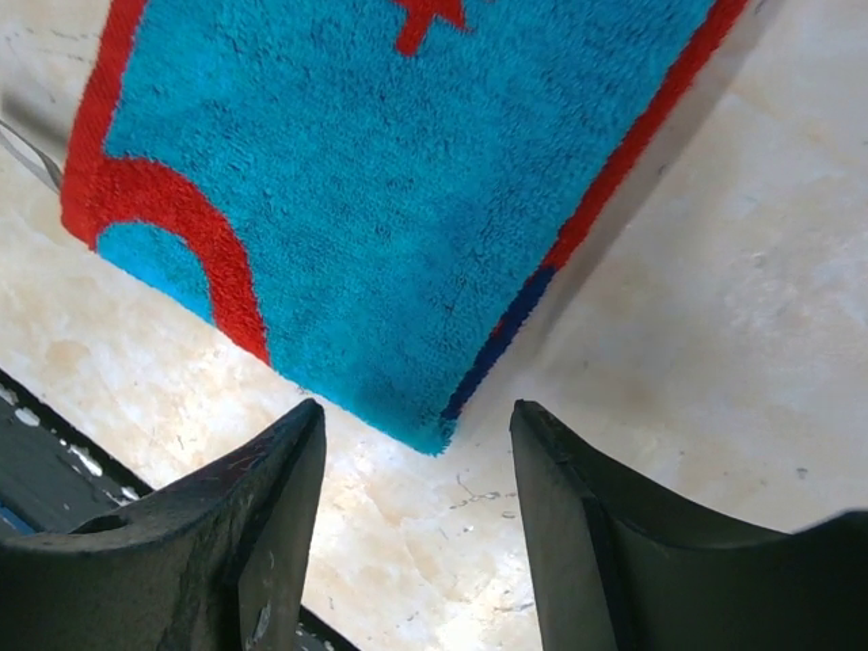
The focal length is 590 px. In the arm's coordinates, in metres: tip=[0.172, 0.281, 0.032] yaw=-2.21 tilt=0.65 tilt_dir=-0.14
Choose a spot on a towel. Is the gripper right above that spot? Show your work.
Towel: pixel (350, 162)
Going straight down, the gripper lands at: (430, 399)
Gap right in the image ≈ -0.018 m
Gap up in the image ≈ 0.060 m
Image right, in the arm's axes = (cos(yaw), sin(yaw)) = (cos(-2.21), sin(-2.21)) = (-0.597, -0.803)
Image up, in the arm's axes = (-sin(yaw), cos(yaw)) = (0.803, -0.597)
Move = gap right · image right + gap up · image up = -0.018 · (-0.597, -0.803) + 0.060 · (0.803, -0.597) = (0.059, -0.021) m
New position = tip + move = (0.172, 0.281) + (0.059, -0.021) = (0.231, 0.260) m
Distance to move = √(0.059² + (-0.021)²) = 0.063 m
Lined up (within 0.02 m)? 0.063 ≥ 0.02, so no
